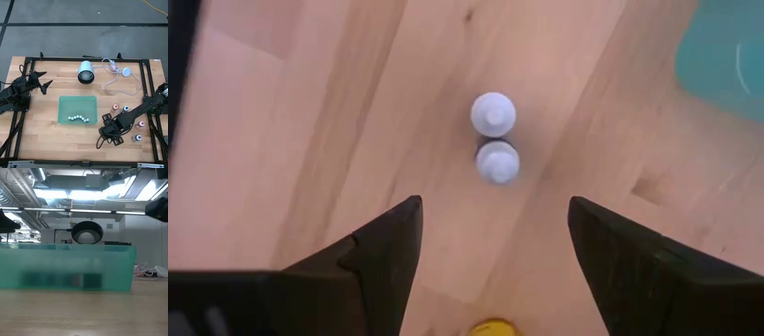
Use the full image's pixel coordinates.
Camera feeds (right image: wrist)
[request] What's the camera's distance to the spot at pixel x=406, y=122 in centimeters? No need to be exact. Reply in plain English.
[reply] The camera is separated from the spot at pixel x=406, y=122 by 15 centimeters.
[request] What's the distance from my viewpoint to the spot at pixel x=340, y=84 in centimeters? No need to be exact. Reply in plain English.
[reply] Seen from the camera, the spot at pixel x=340, y=84 lies at a depth of 15 centimeters.
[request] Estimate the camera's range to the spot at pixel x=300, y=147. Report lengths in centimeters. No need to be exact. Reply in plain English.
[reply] The range from the camera to the spot at pixel x=300, y=147 is 16 centimeters.
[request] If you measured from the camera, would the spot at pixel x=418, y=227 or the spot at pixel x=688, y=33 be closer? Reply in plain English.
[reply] Of the spot at pixel x=418, y=227 and the spot at pixel x=688, y=33, the lower depth value goes to the spot at pixel x=418, y=227.
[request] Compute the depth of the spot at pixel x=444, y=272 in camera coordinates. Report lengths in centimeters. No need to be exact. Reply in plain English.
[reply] Looking through the camera, the spot at pixel x=444, y=272 is about 17 centimeters away.
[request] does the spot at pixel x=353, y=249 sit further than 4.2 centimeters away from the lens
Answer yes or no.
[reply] Yes
